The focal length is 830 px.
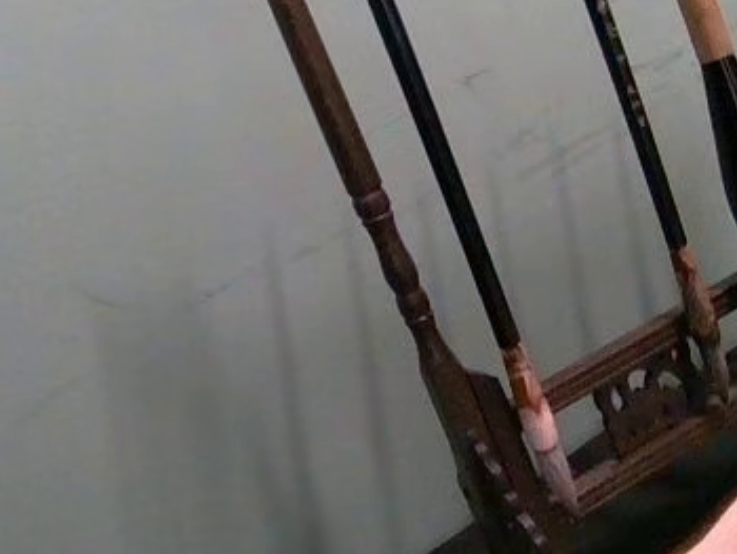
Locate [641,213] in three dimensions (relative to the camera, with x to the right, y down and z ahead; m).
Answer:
(0.146, -0.034, 0.447)

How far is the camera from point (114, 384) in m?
0.374

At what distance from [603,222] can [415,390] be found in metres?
0.132

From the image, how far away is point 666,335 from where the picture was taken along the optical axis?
12.23 inches

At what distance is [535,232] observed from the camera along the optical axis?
42.2 centimetres

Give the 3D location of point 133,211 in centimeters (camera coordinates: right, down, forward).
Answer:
(-10.5, -2.9, 36.7)

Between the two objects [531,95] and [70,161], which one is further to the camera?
[531,95]

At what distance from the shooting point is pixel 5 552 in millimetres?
367

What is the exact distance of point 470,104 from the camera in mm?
412

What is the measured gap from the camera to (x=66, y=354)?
36.6cm

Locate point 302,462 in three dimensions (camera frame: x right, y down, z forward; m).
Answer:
(-0.032, 0.089, 0.403)

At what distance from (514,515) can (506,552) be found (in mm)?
14

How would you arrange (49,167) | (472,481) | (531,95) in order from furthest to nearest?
(531,95) → (49,167) → (472,481)

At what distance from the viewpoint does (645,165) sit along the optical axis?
320 mm

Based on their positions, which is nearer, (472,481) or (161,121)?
(472,481)

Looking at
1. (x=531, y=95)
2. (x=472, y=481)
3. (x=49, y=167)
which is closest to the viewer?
(x=472, y=481)

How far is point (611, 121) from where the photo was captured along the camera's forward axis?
1.453ft

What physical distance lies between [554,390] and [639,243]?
17.4 centimetres

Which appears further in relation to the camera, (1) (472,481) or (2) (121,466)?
(2) (121,466)

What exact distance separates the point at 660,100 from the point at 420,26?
0.147m

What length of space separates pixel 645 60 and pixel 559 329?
0.155 metres

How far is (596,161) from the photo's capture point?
440 millimetres

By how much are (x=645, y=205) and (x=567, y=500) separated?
0.691ft
